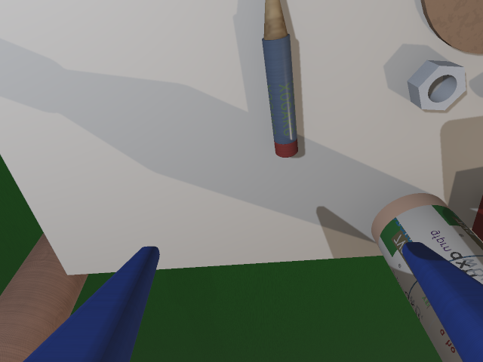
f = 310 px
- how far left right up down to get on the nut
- 0.113 m to the right, then 0.013 m up.
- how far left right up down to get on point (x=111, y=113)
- 0.094 m to the left, then 0.000 m up.
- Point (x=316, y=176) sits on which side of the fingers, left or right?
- Right.
